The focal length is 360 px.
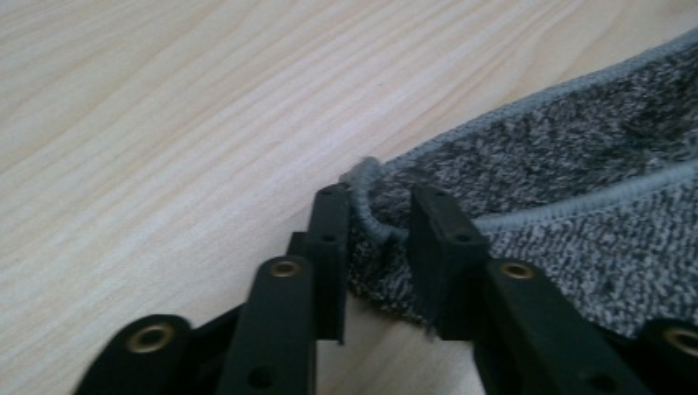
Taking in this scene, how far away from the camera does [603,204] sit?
101mm

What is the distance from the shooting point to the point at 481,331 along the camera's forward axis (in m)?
0.07

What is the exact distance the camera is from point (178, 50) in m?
0.14

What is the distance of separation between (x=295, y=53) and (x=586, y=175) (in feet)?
0.37

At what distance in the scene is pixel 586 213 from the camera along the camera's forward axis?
3.95 inches

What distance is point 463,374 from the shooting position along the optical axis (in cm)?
10.0

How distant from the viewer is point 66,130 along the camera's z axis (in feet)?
0.42

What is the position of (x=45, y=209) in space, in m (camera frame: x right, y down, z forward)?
(-0.100, 0.004, 0.116)

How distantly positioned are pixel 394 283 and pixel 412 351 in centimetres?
2.4

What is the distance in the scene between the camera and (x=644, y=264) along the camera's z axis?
9.3 centimetres

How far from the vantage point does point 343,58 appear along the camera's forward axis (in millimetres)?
145

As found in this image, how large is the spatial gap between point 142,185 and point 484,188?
11.1 centimetres

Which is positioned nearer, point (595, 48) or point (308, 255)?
point (308, 255)

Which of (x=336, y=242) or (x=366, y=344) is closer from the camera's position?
(x=336, y=242)

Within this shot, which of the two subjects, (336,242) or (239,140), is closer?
(336,242)

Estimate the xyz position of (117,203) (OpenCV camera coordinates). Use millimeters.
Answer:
(-77, 2, 118)

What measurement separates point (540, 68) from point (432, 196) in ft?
0.31

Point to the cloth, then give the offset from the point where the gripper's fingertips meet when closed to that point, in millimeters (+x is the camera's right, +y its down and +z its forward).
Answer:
(560, 165), offset (56, -17, -4)
